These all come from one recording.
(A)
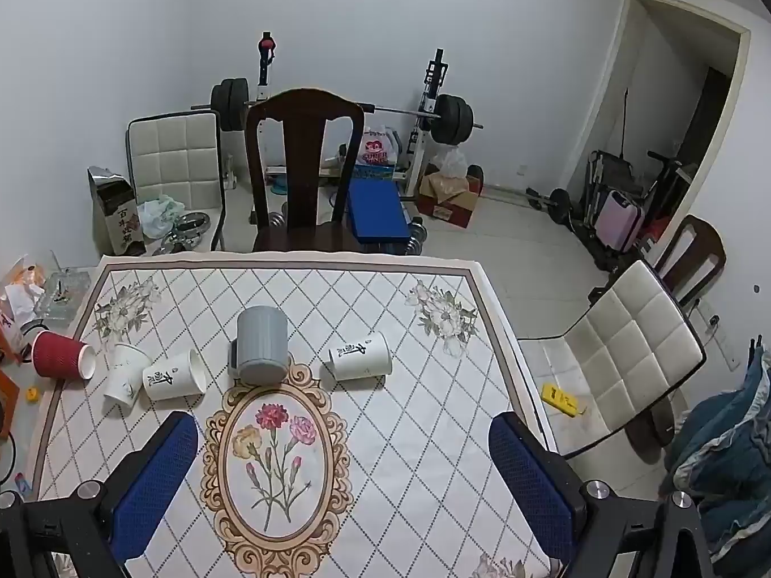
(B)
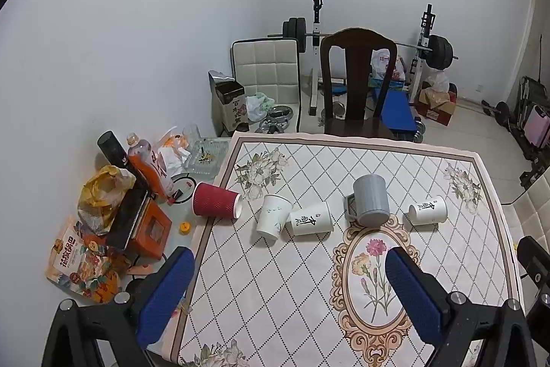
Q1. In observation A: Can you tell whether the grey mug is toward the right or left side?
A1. left

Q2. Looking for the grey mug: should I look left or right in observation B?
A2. right

